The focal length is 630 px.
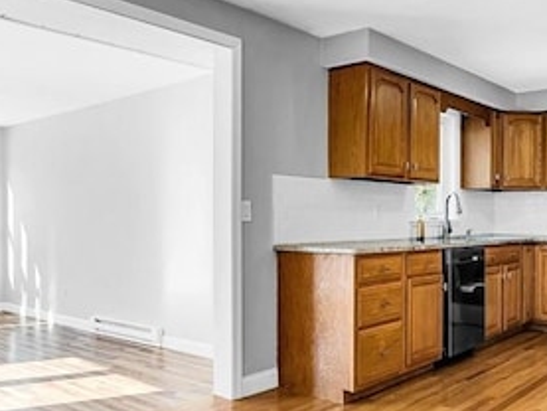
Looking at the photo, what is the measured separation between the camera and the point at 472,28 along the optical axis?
4.19 m

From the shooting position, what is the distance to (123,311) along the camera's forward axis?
6148 millimetres

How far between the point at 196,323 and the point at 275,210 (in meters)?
1.71

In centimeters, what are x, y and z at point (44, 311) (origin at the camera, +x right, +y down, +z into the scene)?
(-259, 121, 728)

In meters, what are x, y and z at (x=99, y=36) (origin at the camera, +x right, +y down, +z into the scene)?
(-0.95, -0.92, 3.59)

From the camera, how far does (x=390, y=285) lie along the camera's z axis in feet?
12.7

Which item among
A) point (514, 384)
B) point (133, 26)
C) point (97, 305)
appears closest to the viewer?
point (133, 26)

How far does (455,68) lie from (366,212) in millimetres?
1464

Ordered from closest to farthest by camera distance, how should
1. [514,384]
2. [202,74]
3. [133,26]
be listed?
[133,26] < [514,384] < [202,74]

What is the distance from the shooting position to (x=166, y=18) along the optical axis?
3398 millimetres

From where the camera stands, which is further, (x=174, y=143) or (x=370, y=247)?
(x=174, y=143)

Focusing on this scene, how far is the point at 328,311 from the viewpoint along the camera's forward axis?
3755 millimetres

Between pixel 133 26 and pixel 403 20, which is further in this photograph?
pixel 403 20

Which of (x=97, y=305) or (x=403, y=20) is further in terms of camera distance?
(x=97, y=305)

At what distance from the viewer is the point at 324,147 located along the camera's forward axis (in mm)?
4451

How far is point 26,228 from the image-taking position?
7.68 meters

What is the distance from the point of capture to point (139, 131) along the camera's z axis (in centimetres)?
609

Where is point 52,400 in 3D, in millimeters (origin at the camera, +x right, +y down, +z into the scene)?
(-1332, 1181, 3848)

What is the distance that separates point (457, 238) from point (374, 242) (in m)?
1.39

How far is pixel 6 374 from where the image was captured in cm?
456

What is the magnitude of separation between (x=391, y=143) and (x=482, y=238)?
1742mm

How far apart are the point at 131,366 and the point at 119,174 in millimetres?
2187

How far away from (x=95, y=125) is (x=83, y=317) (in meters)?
1.99
